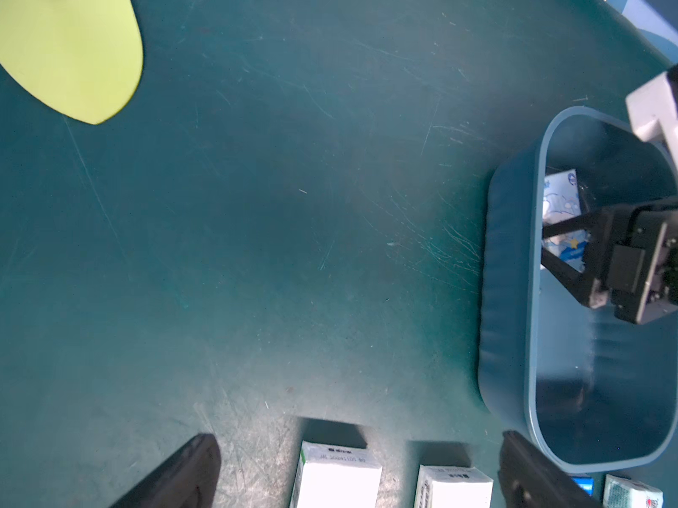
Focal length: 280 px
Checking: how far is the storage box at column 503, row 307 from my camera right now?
I'd estimate 20.4cm.

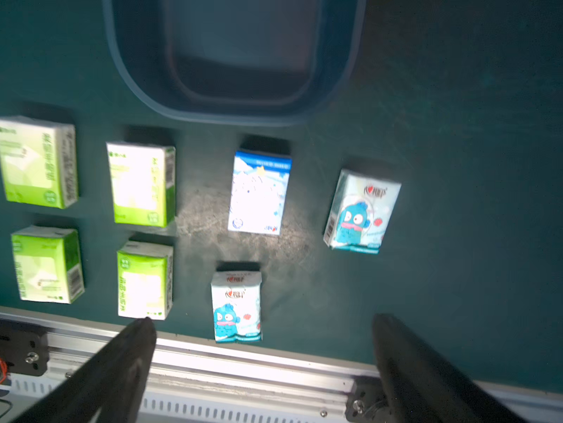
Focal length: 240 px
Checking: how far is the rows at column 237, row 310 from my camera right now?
I'd estimate 25.8cm.

